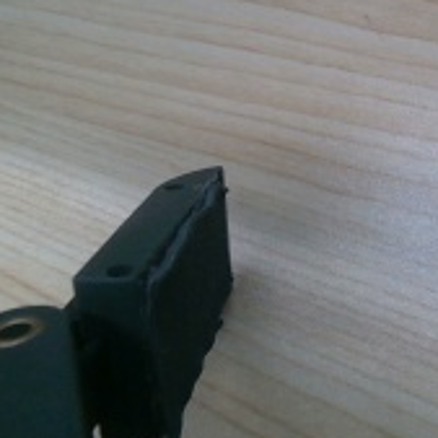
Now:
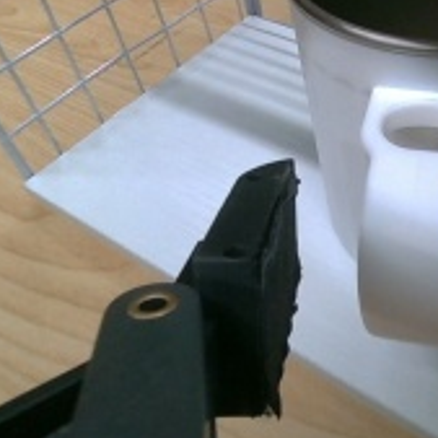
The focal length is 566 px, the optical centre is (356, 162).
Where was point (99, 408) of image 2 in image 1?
on the gripper
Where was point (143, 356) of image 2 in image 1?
on the gripper
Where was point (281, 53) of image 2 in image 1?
out of view
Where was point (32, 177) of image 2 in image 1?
out of view
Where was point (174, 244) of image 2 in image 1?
out of view
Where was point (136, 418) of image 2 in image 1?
on the gripper
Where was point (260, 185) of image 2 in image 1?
on the gripper
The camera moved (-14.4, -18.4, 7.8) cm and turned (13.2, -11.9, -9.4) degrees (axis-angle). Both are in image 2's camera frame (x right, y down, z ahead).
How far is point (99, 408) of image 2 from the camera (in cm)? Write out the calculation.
In image 1: it moves with the camera, so can't triangulate
Depth ~ 5.1 cm
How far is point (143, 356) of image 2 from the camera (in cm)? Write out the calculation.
In image 1: it moves with the camera, so can't triangulate
Depth ~ 5.8 cm
